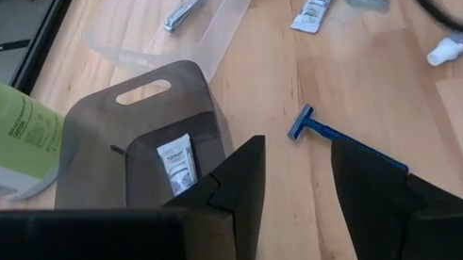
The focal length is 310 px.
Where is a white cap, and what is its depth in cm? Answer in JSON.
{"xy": [444, 53], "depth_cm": 31.1}
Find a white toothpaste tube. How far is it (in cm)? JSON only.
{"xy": [308, 20], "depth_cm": 38.7}
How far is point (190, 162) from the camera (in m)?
0.30
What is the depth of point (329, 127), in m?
0.30
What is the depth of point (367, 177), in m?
0.07
